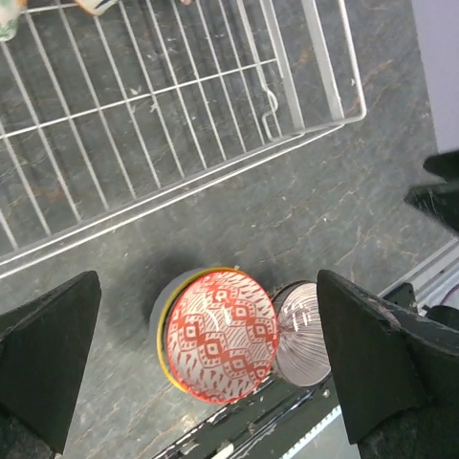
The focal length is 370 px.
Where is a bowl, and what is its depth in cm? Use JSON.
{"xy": [222, 325], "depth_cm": 39.0}
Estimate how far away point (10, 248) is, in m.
0.326
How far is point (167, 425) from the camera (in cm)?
40.9
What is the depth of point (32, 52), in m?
0.329
